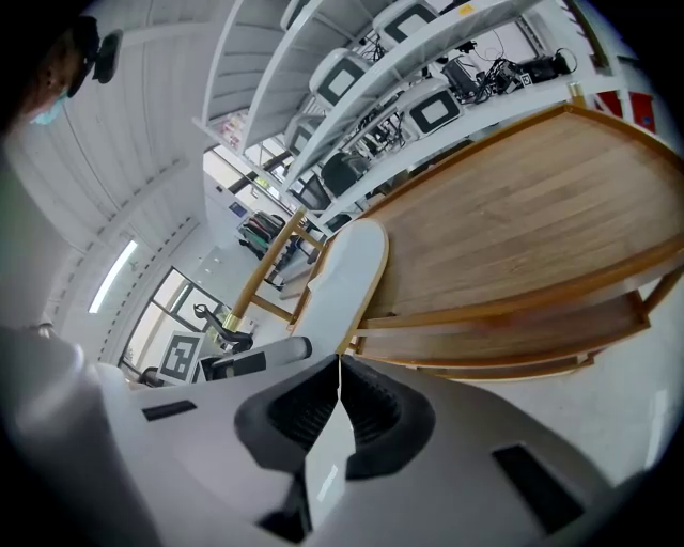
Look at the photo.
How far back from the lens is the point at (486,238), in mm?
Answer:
122 millimeters
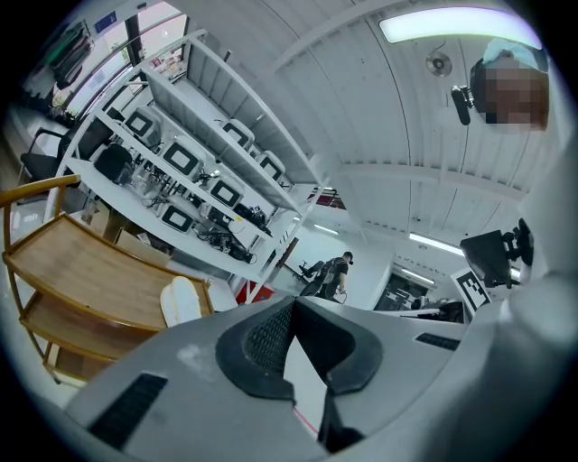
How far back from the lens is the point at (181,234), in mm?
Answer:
962 millimeters
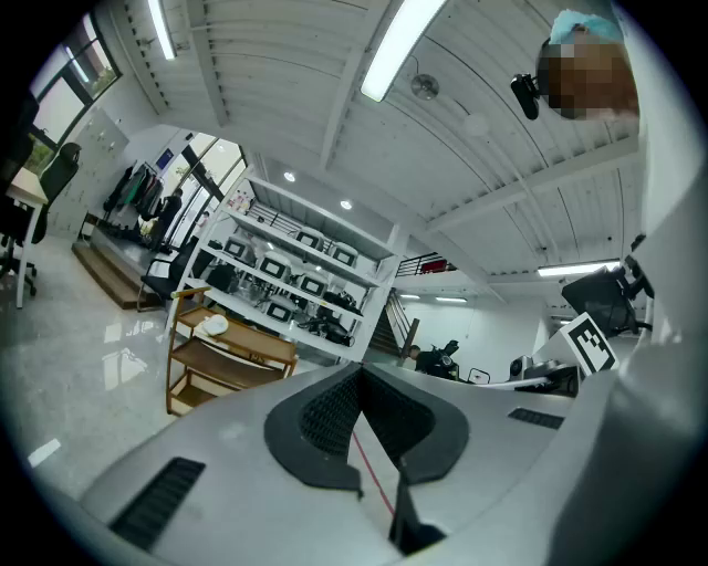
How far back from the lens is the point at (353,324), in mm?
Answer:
2299 millimeters
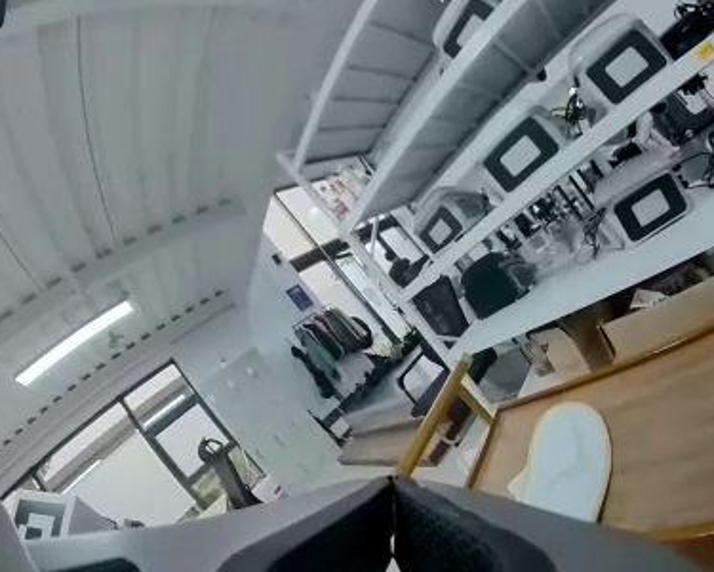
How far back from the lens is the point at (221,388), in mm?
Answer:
3398 millimeters
